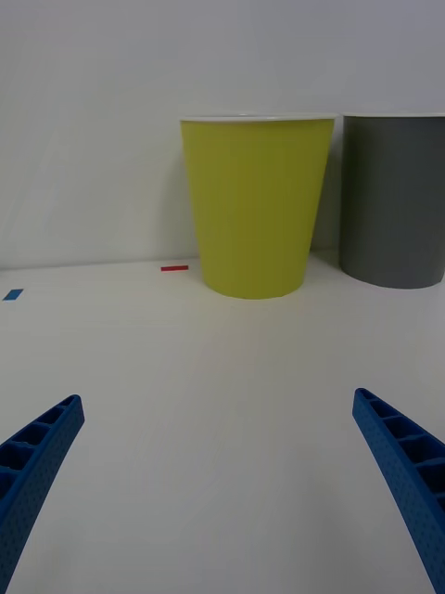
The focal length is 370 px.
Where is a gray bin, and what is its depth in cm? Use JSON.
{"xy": [395, 204], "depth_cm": 47.5}
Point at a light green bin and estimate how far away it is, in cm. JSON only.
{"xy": [255, 209], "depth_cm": 43.9}
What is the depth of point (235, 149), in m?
0.40
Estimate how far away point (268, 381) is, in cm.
35.5
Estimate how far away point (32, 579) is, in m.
0.21
